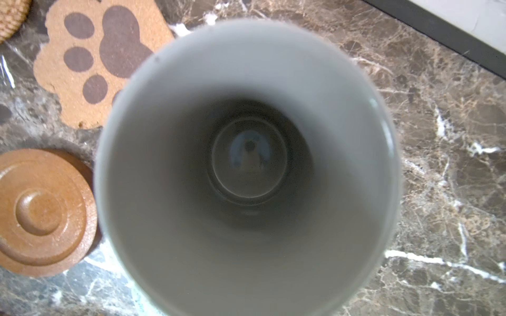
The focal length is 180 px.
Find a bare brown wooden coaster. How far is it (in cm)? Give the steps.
Pixel: (48, 207)
Endpoints: (48, 150), (48, 275)
Size in the image = 275 - 150 = 125 px
Actual size ≈ 10.7 cm
Distance = focal length × actual size / size in the image = 180 × 10.7 / 125 = 15.4 cm
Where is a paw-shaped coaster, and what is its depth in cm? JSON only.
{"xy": [106, 35], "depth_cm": 15.1}
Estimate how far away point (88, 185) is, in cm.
15.6
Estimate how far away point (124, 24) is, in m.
0.15
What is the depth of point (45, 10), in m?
0.15
